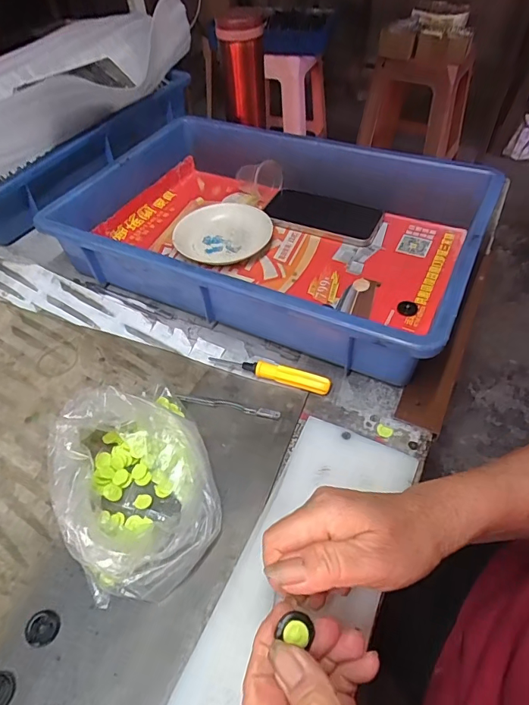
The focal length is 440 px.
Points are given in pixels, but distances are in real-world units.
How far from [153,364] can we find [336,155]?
330mm

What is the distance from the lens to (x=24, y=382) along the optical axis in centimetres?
41.8

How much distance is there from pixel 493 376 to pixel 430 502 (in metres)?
1.00

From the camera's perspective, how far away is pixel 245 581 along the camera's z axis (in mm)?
295

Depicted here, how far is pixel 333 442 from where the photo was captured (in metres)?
0.36

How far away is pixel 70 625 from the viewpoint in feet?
0.95

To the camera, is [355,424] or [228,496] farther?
[355,424]

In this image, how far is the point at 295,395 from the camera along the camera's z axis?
1.292ft

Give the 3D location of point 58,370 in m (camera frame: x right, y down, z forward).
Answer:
(-0.199, 0.017, 0.428)

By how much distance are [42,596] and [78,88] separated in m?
0.53

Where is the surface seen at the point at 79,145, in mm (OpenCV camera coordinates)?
(-241, -270, 577)

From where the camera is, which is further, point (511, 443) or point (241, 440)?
point (511, 443)

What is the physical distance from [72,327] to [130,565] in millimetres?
270

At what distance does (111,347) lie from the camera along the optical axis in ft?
1.46

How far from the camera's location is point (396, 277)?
1.585 ft

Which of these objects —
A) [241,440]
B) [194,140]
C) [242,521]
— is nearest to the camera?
[242,521]

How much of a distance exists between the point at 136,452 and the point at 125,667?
0.468 feet

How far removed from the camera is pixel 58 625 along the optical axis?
0.29 metres

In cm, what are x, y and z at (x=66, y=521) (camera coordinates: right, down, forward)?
(-12.8, 10.9, 28.6)

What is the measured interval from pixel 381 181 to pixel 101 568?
0.49 meters

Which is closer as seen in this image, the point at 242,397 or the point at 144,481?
the point at 144,481

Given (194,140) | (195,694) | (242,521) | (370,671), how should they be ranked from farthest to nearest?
(194,140) > (242,521) > (195,694) > (370,671)

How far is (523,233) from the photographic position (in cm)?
140.1
